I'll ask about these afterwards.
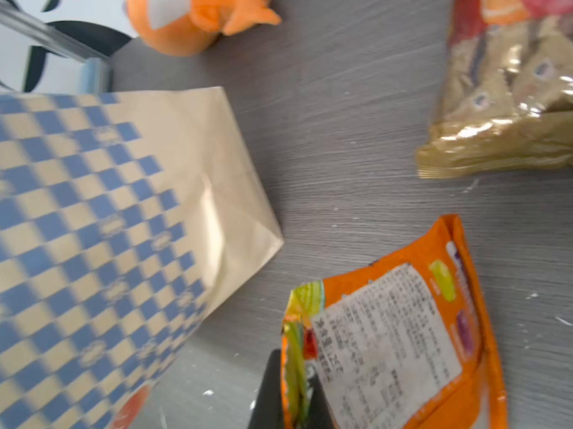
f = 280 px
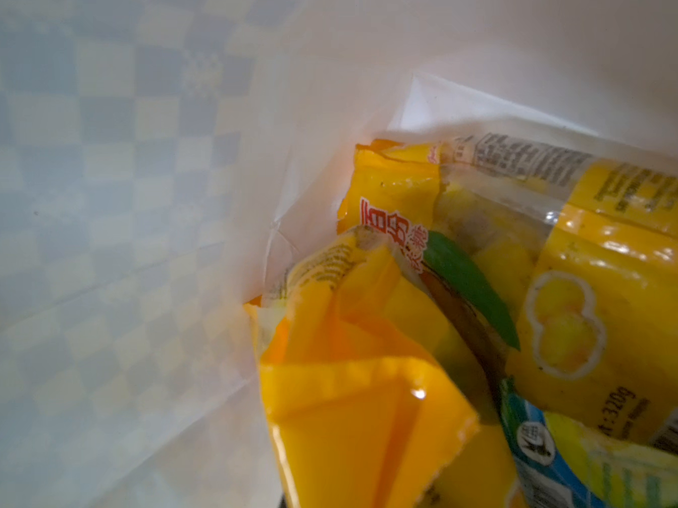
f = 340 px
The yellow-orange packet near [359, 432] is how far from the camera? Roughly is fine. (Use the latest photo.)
0.07 m
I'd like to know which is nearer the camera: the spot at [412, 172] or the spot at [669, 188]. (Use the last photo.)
The spot at [669, 188]
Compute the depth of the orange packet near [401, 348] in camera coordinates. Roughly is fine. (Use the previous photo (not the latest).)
0.10 m
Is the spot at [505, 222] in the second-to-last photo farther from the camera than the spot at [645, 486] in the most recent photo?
Yes
